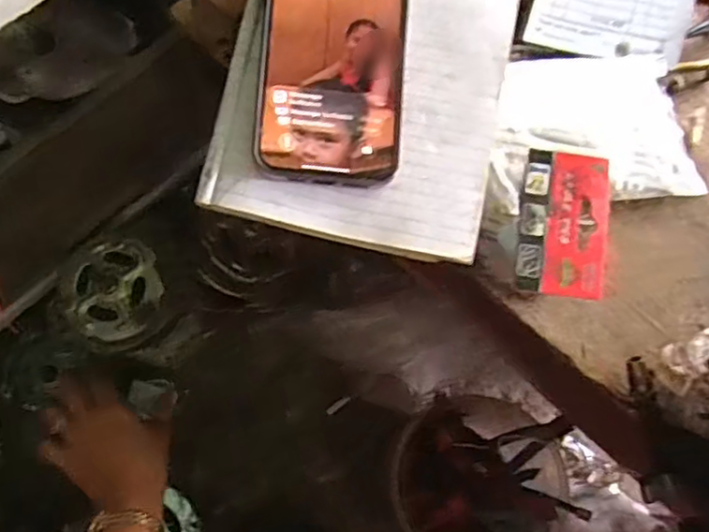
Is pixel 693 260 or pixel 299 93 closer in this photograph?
pixel 299 93

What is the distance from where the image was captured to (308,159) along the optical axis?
33.8cm

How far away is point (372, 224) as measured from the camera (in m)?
0.351

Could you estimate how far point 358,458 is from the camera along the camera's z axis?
2.273 feet

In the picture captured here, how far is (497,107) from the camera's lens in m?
0.378

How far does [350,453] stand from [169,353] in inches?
9.11

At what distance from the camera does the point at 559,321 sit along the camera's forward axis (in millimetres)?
388

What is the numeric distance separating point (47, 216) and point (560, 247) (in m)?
0.466

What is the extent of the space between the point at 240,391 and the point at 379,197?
0.417m

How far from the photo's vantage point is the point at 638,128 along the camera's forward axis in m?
0.423

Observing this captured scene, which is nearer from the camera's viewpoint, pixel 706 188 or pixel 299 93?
pixel 299 93

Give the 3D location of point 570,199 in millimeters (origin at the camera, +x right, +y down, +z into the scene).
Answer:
(115, -35, 368)

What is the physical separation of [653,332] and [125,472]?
40.0cm

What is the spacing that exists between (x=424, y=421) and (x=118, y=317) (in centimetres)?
31.0

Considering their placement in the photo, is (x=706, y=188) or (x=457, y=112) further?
(x=706, y=188)

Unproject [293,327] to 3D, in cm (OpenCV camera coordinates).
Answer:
(-7.4, 7.2, 71.3)

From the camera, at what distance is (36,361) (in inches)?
25.02

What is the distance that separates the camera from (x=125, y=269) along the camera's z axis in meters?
0.601

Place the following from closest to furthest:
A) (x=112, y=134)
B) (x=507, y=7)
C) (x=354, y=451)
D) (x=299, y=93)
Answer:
(x=299, y=93) < (x=507, y=7) < (x=112, y=134) < (x=354, y=451)

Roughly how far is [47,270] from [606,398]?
19.74 inches

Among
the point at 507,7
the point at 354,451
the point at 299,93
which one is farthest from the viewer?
the point at 354,451

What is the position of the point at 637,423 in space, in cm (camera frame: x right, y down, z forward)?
(15.3, 8.9, 37.3)

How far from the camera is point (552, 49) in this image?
44.3 cm
